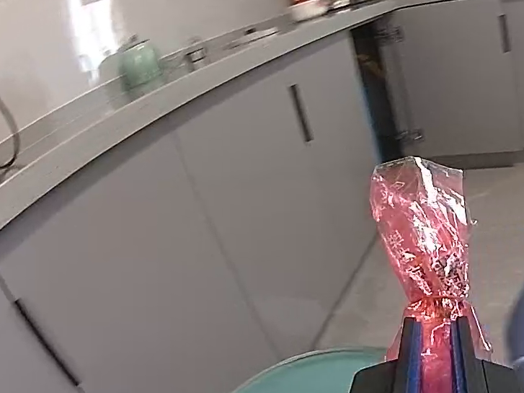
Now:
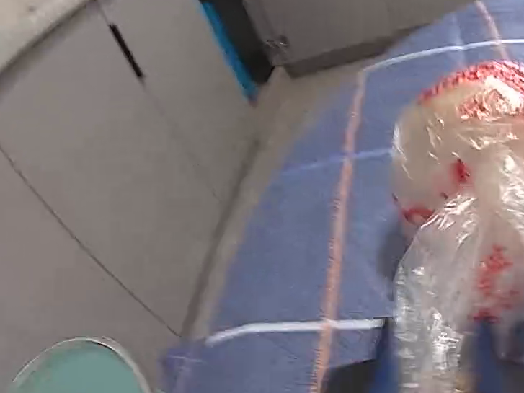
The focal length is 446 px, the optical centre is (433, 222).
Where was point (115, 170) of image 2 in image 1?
[275, 216]
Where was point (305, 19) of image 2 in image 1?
[444, 119]
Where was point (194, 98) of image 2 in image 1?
[344, 170]
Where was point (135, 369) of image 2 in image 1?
hidden
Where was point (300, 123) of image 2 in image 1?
hidden
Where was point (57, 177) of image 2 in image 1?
[228, 207]
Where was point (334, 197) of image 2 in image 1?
out of view
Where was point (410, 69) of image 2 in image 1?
out of view
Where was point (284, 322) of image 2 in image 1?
out of view
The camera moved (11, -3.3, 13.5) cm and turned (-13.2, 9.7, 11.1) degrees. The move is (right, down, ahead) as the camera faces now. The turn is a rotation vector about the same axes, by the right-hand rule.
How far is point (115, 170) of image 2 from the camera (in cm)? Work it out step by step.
Match in image 1: (275, 216)
Lens distortion: too large to triangulate
Depth by eye ≈ 70.6 cm
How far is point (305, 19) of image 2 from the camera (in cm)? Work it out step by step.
Match in image 1: (444, 119)
Lens distortion: too large to triangulate
Depth by eye ≈ 151.4 cm
